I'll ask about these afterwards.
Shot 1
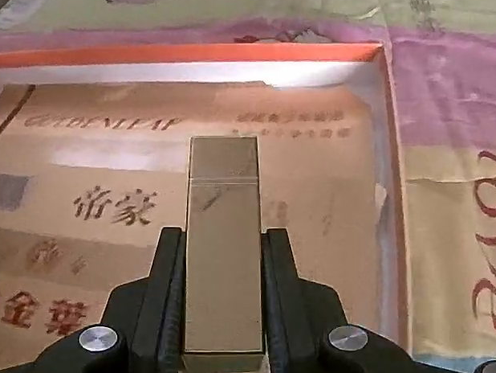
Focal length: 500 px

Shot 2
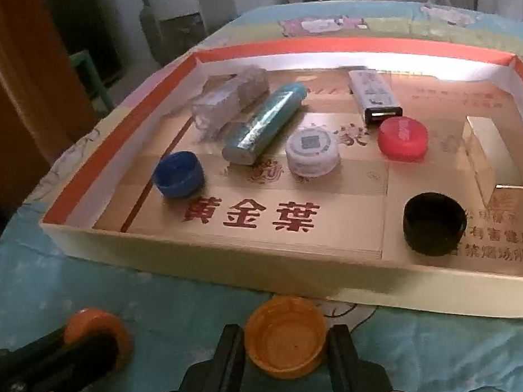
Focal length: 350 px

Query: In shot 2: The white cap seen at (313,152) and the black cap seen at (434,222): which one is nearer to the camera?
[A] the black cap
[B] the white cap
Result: [A]
